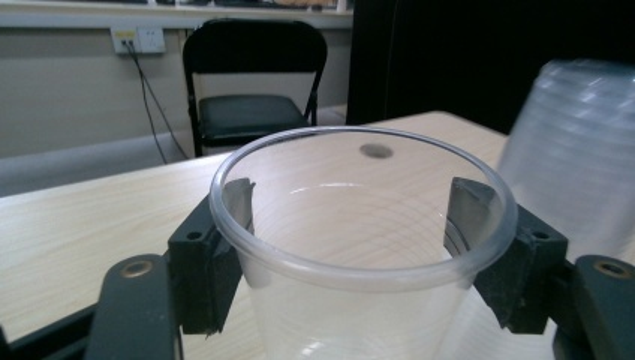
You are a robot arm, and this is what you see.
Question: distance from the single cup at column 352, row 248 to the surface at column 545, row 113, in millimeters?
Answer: 96

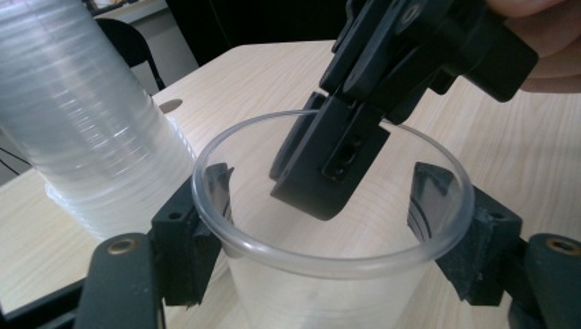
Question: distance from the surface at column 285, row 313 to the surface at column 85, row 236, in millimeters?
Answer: 265

